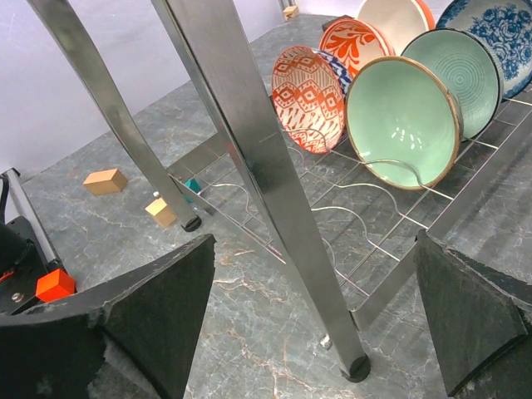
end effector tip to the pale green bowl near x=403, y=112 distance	21.7 cm
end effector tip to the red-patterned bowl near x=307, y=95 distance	32.4 cm
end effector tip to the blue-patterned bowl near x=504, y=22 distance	37.3 cm
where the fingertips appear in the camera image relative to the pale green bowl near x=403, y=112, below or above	below
